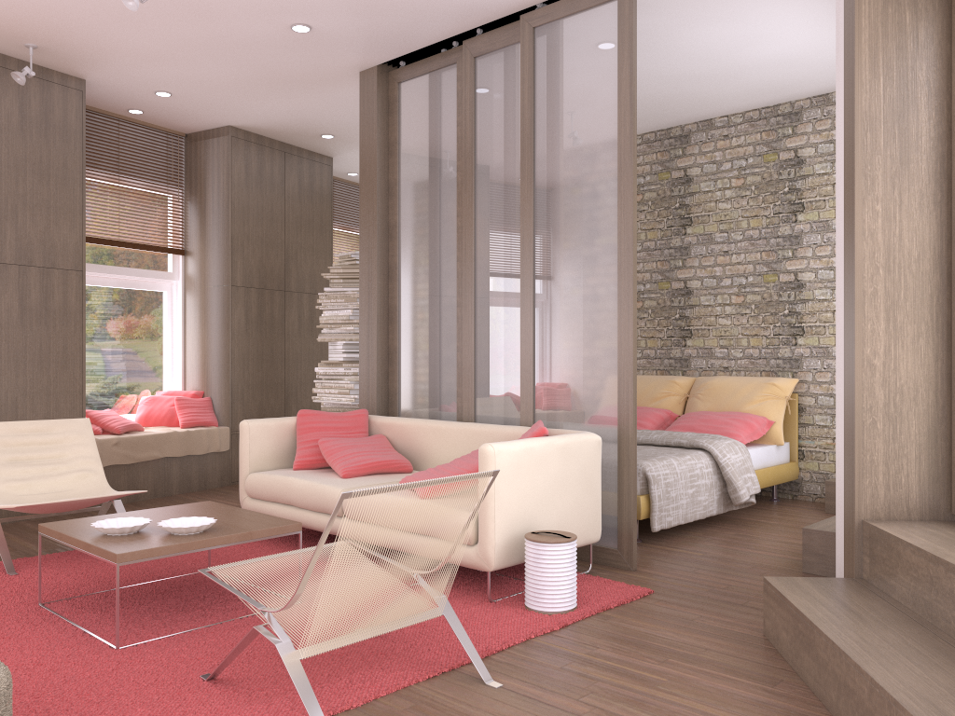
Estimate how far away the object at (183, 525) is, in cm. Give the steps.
Opposite edges: (158, 523), (214, 523)
True span ≈ 24.6 cm
Span in the image = 214 − 158 = 56 px
Focal length ≈ 830 px
Depth = focal length × true span / span in the image = 830 × 24.6 / 56 = 364.6 cm
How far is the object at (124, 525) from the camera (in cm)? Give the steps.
Opposite edges: (91, 525), (151, 521)
True span ≈ 26.0 cm
Span in the image = √((151 − 91)² + (525 − 521)²) = 60 px
Depth = focal length × true span / span in the image = 830 × 26.0 / 60 = 359.7 cm
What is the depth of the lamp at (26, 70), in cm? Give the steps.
Opposite edges: (37, 46), (17, 83)
True span ≈ 28.2 cm
Span in the image = √((37 − 17)² + (83 − 46)²) = 42 px
Depth = focal length × true span / span in the image = 830 × 28.2 / 42 = 557.3 cm
